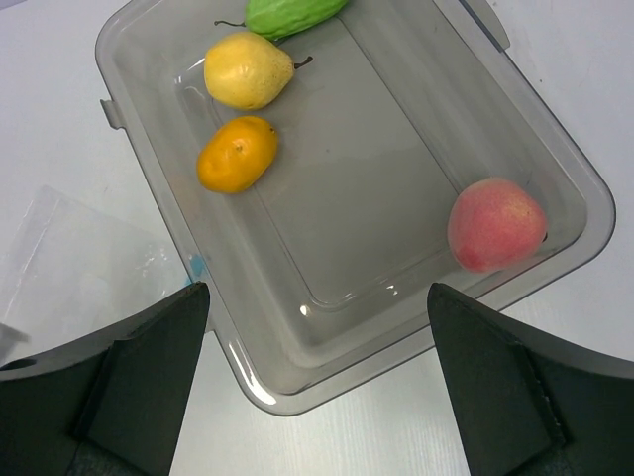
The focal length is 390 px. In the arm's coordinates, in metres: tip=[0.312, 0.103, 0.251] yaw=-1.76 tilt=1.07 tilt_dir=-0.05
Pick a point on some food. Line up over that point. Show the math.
Food: at (498, 223)
Going straight down, the gripper lands at: (380, 304)
Error right in the picture ≈ 0.098 m
Error up in the picture ≈ 0.057 m
Picture right, in the arm's axes = (cos(yaw), sin(yaw)) = (cos(-1.76), sin(-1.76)) = (-0.188, -0.982)
Picture up, in the arm's axes = (-sin(yaw), cos(yaw)) = (0.982, -0.188)
Move = error right × picture right + error up × picture up = 0.098 × (-0.188, -0.982) + 0.057 × (0.982, -0.188) = (0.038, -0.107) m
New position = tip + move = (0.312, 0.103) + (0.038, -0.107) = (0.350, -0.004) m
Length of the move = √(0.038² + (-0.107)²) = 0.114 m
Lined up before moving (within 0.02 m)? 0.114 ≥ 0.02, so no
